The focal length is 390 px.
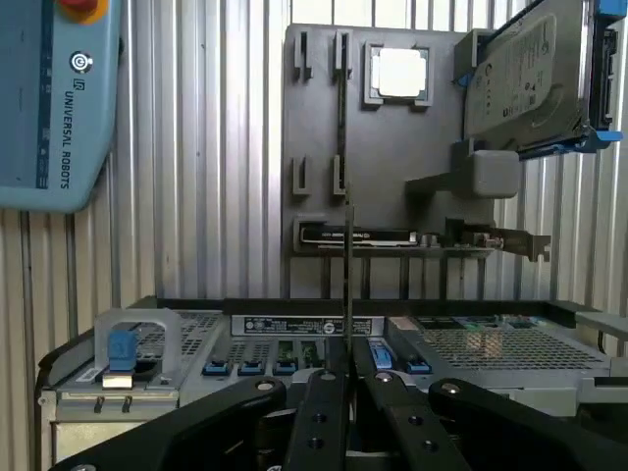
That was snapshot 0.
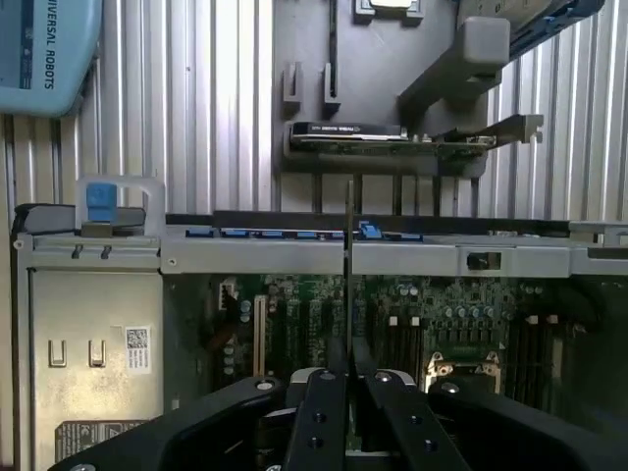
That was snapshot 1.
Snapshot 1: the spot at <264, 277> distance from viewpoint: 35.4cm
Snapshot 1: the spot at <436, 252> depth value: 21.0cm
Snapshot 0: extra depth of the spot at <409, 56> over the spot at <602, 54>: 12.4cm
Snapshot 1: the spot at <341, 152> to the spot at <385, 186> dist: 6.8cm
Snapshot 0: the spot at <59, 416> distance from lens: 19.7cm
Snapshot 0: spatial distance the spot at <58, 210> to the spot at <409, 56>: 33.2cm
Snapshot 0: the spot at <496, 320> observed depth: 35.9cm
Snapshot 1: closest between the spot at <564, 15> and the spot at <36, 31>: the spot at <564, 15>
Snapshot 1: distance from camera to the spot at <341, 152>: 33.4cm
